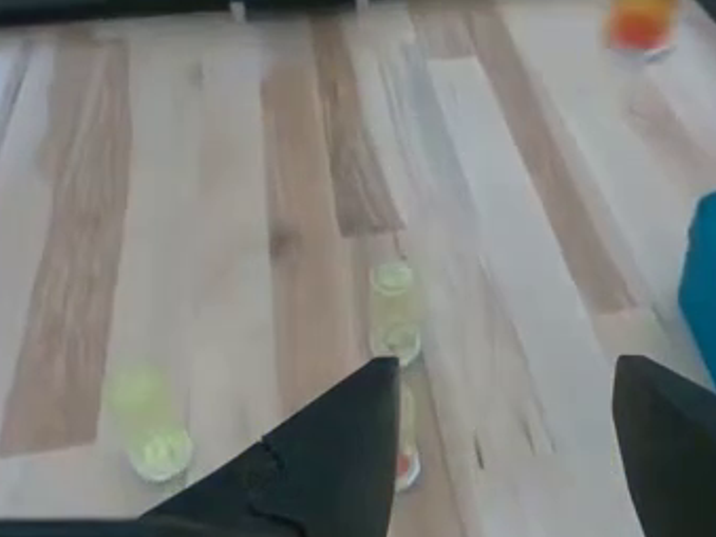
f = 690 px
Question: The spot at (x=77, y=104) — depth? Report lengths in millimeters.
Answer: 528mm.

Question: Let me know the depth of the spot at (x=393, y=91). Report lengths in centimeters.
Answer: 52.0cm.

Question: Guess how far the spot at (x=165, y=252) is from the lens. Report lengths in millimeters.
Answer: 427mm.

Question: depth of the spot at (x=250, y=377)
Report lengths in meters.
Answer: 0.366m.

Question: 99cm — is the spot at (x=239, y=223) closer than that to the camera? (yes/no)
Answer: Yes.

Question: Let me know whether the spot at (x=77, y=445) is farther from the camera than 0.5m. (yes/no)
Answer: No.

